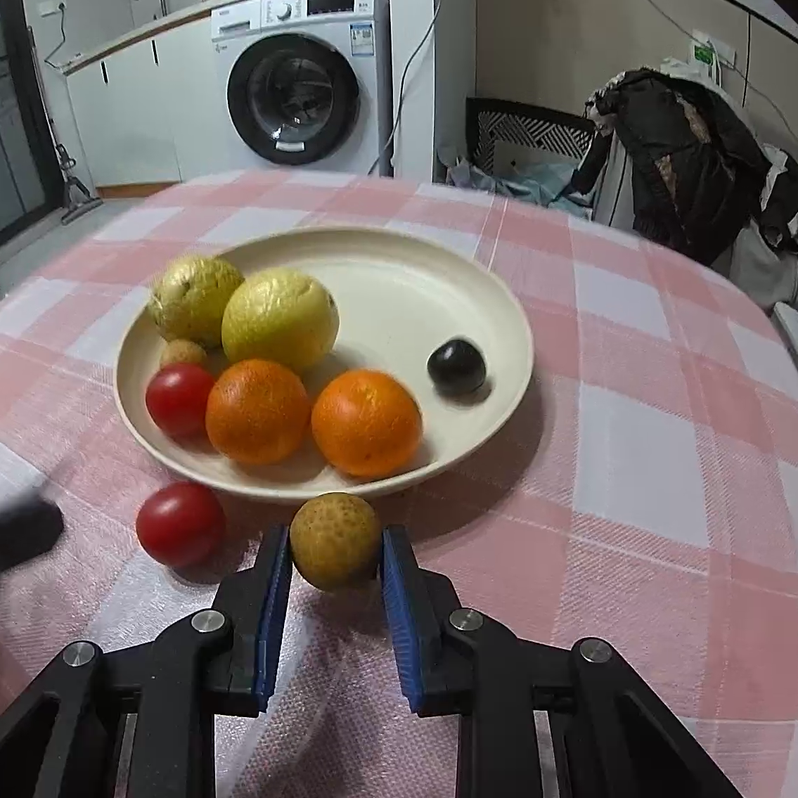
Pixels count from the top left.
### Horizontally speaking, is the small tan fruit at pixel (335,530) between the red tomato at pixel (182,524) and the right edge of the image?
yes

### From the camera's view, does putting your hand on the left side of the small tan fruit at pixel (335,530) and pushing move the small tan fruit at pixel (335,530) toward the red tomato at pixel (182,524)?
no

